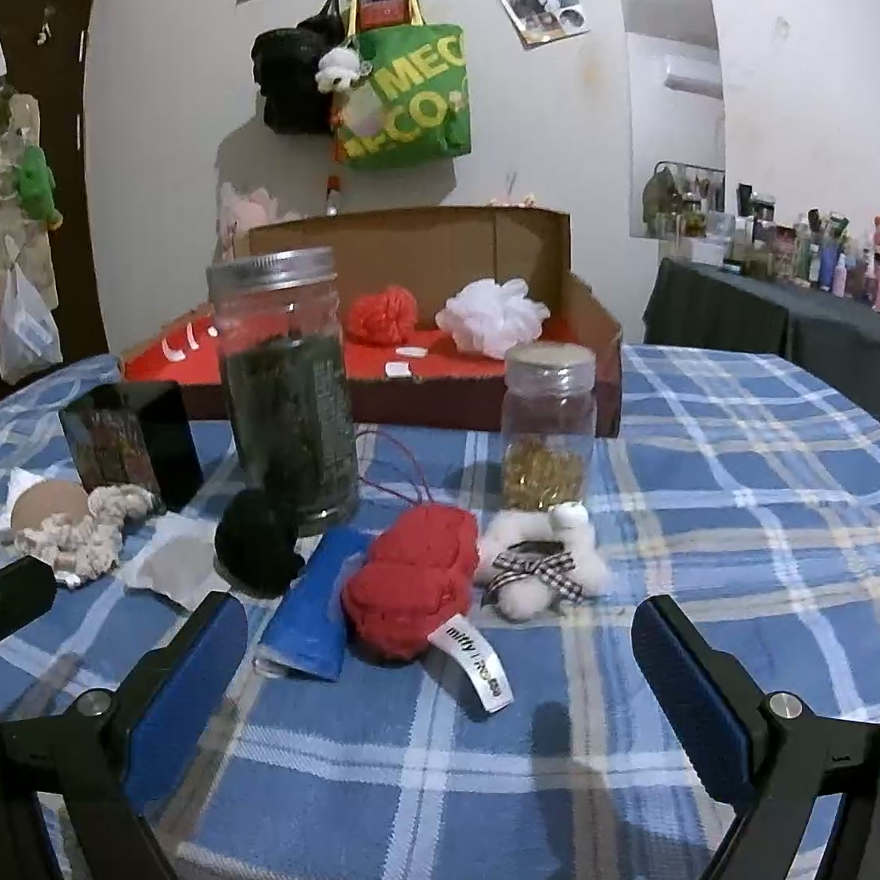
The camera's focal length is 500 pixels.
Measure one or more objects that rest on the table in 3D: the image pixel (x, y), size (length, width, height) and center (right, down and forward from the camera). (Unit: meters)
- red plush toy: [419, 574]; [0.062, 0.039, 0.026]; [-0.006, 0.053, 0.174] m

